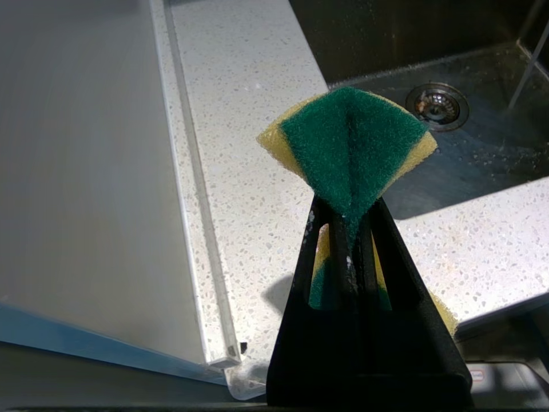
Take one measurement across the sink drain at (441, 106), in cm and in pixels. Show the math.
True size ≈ 11.3 cm
Edges: (417, 87), (462, 124)
Size in pixels = √((462 − 417)² + (124 − 87)²) = 58 px
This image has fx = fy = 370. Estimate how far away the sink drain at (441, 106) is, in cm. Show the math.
Depth = focal length × true size / size in pixels = 370 × 11.3 / 58 = 72.1 cm
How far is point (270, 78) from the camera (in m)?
0.436
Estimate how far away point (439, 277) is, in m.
0.314
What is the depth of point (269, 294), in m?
0.313
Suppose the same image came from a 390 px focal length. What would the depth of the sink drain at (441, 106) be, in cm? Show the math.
Depth = focal length × true size / size in pixels = 390 × 11.3 / 58 = 76.0 cm
